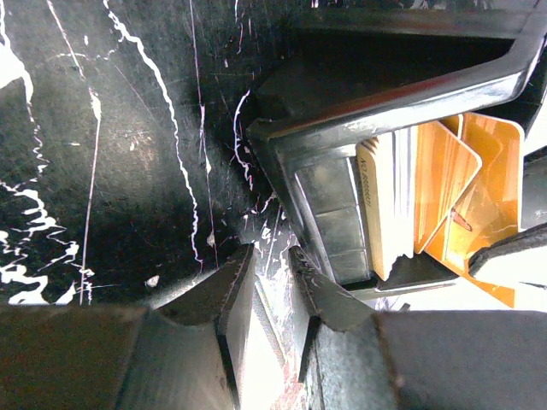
Between point (354, 62) and point (288, 361), the one closer to the camera is point (354, 62).
From the lens, point (339, 335) is about 4 centimetres away.
Point (448, 278) is farther from the camera than point (426, 73) by 7 centimetres.
The photo places point (277, 131) at a depth of 9 centimetres.
